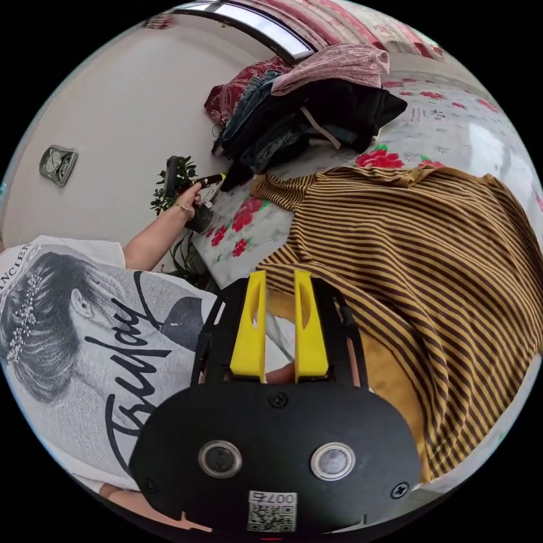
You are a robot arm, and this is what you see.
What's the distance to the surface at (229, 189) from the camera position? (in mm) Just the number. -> 1166
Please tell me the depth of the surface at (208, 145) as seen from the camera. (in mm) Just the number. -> 1195
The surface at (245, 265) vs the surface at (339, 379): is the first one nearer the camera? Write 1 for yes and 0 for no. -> 0
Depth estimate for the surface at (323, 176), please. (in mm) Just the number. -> 466
